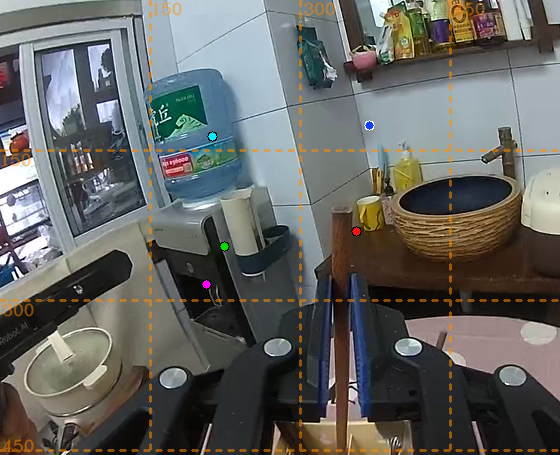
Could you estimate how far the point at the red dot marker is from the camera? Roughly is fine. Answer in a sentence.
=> In this image, the depth of the point at the red dot marker is roughly 120 cm.
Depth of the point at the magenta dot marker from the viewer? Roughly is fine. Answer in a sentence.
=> The point at the magenta dot marker is at a depth of 115 cm.
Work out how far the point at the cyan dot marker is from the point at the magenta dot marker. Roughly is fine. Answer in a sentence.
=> The real-world distance between the point at the cyan dot marker and the point at the magenta dot marker is approximately 50 cm.
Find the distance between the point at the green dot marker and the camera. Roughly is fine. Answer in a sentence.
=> Relative to the camera, the point at the green dot marker sits at a depth of 97 cm.
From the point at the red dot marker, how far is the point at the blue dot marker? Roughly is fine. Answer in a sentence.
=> The point at the red dot marker and the point at the blue dot marker sit about 40 cm from each other.
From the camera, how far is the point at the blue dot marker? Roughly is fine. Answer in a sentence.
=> The point at the blue dot marker has a depth from the camera of 120 cm.
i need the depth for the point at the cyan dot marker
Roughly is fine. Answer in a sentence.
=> From where the picture was taken, the point at the cyan dot marker is about 96 cm away.
